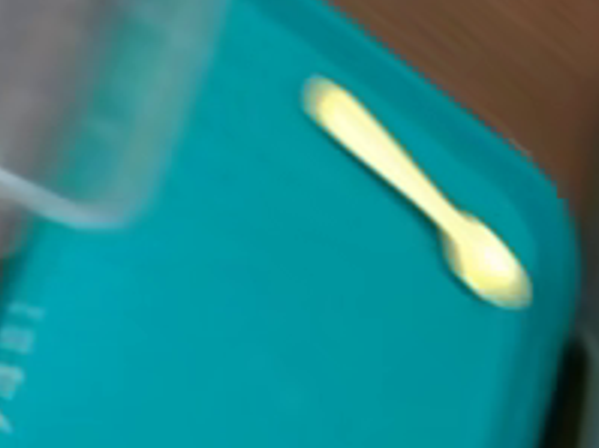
### Camera-to-pixel (302, 311) range? Answer in a sentence.
In this image, the depth of pixel (302, 311) is roughly 45.3cm.

### Camera-to-pixel (4, 443) range? Answer in a sentence.
In this image, the depth of pixel (4, 443) is roughly 34.9cm.

### Camera-to-pixel (179, 127) range? Answer in a sentence.
In this image, the depth of pixel (179, 127) is roughly 41.2cm.

### Camera-to-pixel (152, 422) range? Answer in a sentence.
In this image, the depth of pixel (152, 422) is roughly 39.3cm.

### Camera-to-pixel (136, 91) range? Answer in a sentence.
In this image, the depth of pixel (136, 91) is roughly 30.2cm.

### Camera-to-pixel (130, 46) range? Answer in a sentence.
In this image, the depth of pixel (130, 46) is roughly 34.3cm.

### Roughly how far is pixel (152, 422) from pixel (428, 290) in the actual scene? Answer in a sentence.
The actual distance between pixel (152, 422) and pixel (428, 290) is close to 17.5cm.

